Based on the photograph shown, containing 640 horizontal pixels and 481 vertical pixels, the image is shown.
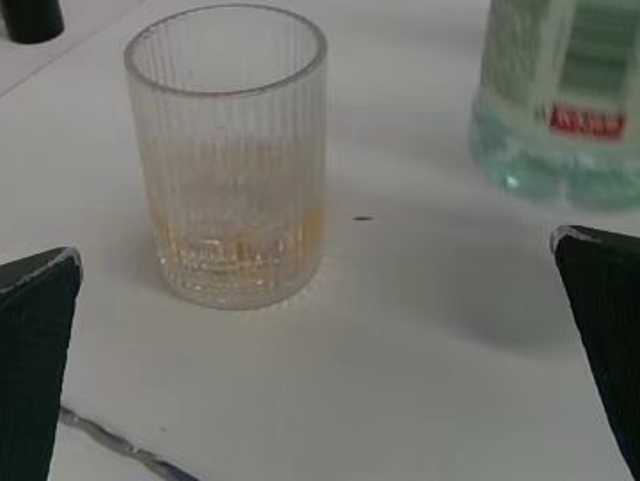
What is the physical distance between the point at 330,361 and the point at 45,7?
0.305m

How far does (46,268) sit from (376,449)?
6.10 inches

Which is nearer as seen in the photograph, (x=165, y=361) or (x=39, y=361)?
(x=39, y=361)

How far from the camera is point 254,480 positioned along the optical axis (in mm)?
212

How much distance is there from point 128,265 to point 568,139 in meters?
0.172

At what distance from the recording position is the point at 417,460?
0.218 metres

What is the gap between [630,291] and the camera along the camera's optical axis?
0.284 feet

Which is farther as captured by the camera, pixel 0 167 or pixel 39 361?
pixel 0 167

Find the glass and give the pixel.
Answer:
(227, 153)

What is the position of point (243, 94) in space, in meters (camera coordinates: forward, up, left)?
(0.206, 0.044, 0.023)

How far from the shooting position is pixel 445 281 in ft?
0.905

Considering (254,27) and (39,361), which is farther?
(254,27)

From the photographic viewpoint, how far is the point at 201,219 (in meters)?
0.236

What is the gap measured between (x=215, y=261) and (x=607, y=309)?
6.82 inches

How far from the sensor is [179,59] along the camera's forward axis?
24.7 cm

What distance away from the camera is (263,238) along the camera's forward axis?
247mm

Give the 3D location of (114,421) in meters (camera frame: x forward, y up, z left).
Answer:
(0.226, -0.059, 0.067)

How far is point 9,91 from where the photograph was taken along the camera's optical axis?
0.384 m
